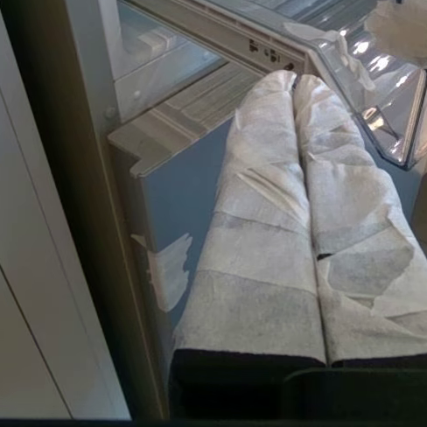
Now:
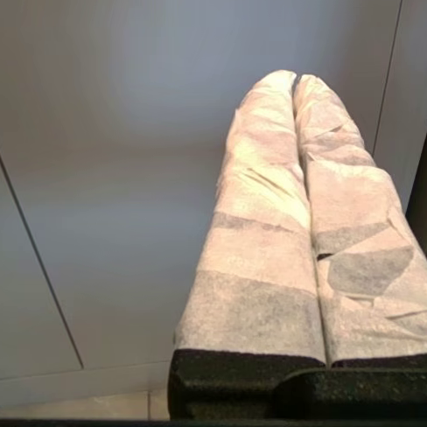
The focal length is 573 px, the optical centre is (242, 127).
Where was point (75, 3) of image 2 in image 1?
out of view
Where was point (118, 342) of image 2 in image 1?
out of view
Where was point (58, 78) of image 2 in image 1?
out of view
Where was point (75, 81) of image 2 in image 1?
out of view
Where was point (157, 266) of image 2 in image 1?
out of view
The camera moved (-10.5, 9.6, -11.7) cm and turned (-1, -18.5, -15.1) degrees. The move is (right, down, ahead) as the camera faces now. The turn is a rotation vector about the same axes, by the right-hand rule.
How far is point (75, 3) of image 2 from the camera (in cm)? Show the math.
Match in image 1: out of view, so can't triangulate
Depth by eye ≈ 53.7 cm
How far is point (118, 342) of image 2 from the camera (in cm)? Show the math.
Match in image 1: out of view, so can't triangulate
Depth by eye ≈ 96.2 cm
